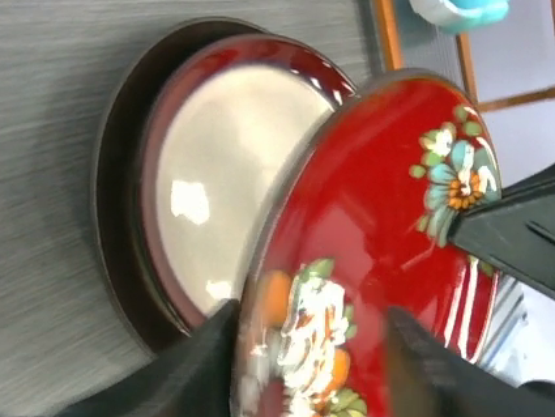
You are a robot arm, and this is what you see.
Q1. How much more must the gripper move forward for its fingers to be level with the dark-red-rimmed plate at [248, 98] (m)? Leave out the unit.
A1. 0.181

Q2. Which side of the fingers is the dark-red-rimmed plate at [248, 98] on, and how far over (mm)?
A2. 41 to the left

